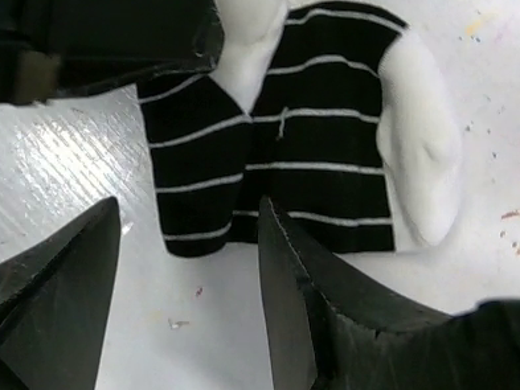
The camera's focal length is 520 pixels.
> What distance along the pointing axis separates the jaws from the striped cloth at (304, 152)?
about 3.3cm
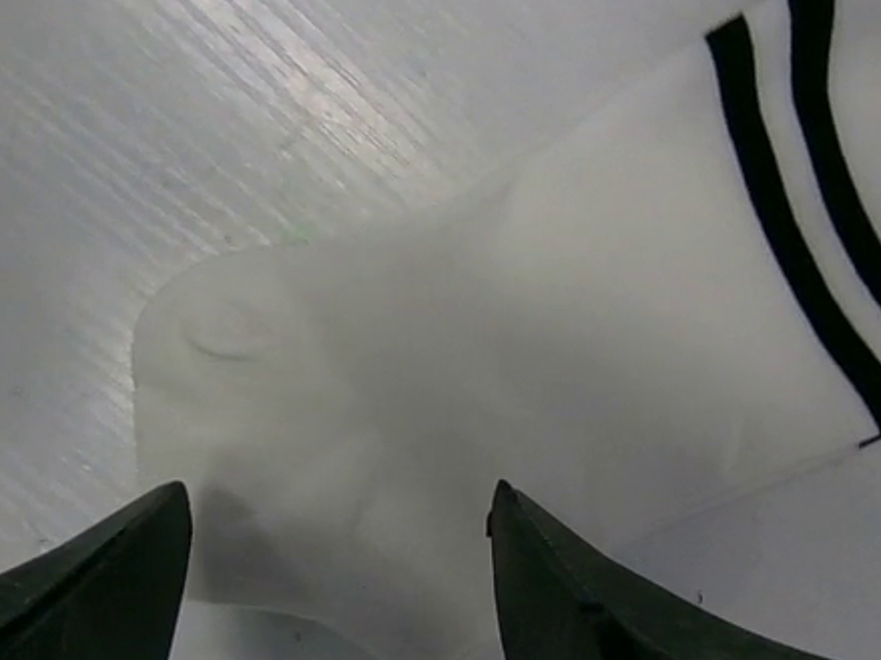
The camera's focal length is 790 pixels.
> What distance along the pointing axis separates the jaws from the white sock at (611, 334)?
about 2.7cm
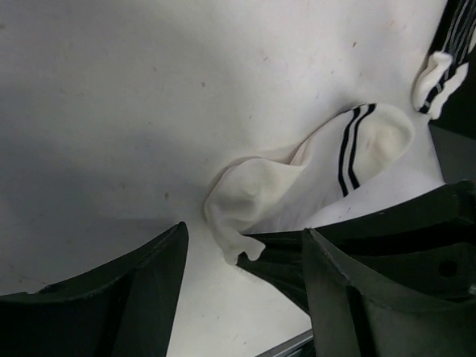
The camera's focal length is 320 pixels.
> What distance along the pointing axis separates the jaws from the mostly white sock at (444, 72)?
about 20.1cm
